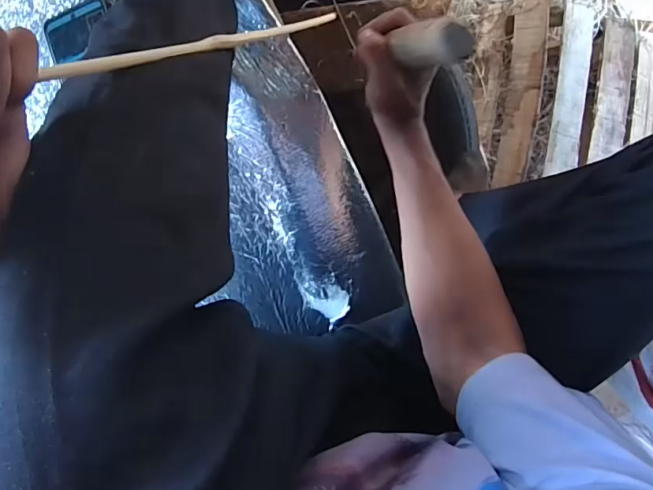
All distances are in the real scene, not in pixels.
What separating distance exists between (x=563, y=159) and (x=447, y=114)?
27.0 cm

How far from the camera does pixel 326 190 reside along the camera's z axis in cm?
50.2

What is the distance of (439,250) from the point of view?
0.395 m

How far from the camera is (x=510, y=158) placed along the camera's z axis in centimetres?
80.0

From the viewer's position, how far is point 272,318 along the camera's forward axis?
21.88 inches

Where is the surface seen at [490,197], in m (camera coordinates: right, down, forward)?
(0.210, -0.054, 0.593)

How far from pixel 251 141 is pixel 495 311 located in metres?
0.279

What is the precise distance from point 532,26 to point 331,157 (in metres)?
0.519

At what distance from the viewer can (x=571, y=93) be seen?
0.738 meters

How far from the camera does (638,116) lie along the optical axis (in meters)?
0.810

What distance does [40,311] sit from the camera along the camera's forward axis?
0.423 feet

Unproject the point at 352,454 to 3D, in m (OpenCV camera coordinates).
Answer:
(0.023, 0.152, 0.329)

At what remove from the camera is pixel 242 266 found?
0.526 metres

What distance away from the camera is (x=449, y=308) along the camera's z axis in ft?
1.260

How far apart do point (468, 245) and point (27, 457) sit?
354mm

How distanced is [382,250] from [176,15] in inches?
13.74

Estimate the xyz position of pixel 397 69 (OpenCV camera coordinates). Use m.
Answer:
(0.061, -0.141, 0.377)
